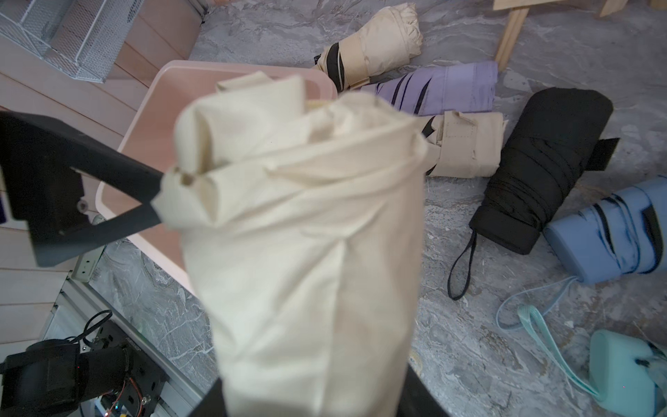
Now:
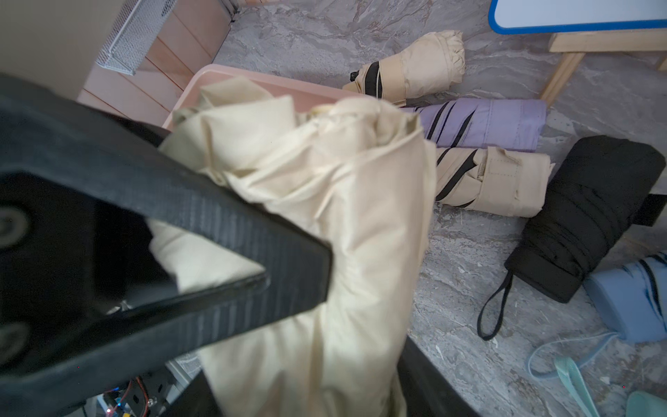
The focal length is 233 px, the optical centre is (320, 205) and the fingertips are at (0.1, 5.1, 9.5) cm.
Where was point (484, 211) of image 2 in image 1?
[448, 176]
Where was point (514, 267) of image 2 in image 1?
[476, 226]
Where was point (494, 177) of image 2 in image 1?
[451, 140]
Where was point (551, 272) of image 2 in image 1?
[510, 226]
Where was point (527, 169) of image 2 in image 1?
[482, 128]
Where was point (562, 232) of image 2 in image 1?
[518, 185]
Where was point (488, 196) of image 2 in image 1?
[448, 159]
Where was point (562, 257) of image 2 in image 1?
[520, 210]
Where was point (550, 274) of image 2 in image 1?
[510, 228]
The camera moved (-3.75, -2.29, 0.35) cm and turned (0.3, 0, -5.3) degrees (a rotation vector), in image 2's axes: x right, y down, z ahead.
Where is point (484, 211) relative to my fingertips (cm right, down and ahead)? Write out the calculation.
In image 1: (448, 176)
Lens distortion: small
Without the rotation = (448, 176) rotated by (-0.3, 0, 5.3) degrees = (450, 189)
Disparity in x = 450 − 484 = -34 px
Pixels from centre = 450 − 320 = 130 px
Depth = (focal length × move right − pixels from centre × move ahead) ÷ disparity = (233 × (-3.75) − 130 × 0.35) ÷ (-34) = (-873.75 − 45.5) ÷ (-34) = -919.25 ÷ (-34) = 27.0 cm
Right of the camera ≈ 19.1 cm
Down from the camera ≈ 0.6 cm
From the fingertips = (right, down, depth) − fingertips = (19.1, 0.6, 27.0) − (0.1, 5.1, 9.5) = (19.0, -4.5, 17.5) cm
Would closing now pinch that exact spot? no
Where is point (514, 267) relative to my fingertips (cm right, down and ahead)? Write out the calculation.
In image 1: (476, 226)
Lens distortion: small
Without the rotation = (476, 226) rotated by (-0.3, 0, 5.3) degrees = (473, 242)
Disparity in x = 473 − 514 = -41 px
Pixels from centre = 473 − 320 = 153 px
Depth = (focal length × move right − pixels from centre × move ahead) ÷ disparity = (233 × (-3.75) − 153 × 0.35) ÷ (-41) = (-873.75 − 53.55) ÷ (-41) = -927.3 ÷ (-41) = 22.6 cm
Right of the camera ≈ 19.0 cm
Down from the camera ≈ 5.6 cm
From the fingertips = (right, down, depth) − fingertips = (19.0, 5.6, 22.6) − (0.1, 5.1, 9.5) = (18.9, 0.5, 13.1) cm
Would closing now pinch that exact spot? no
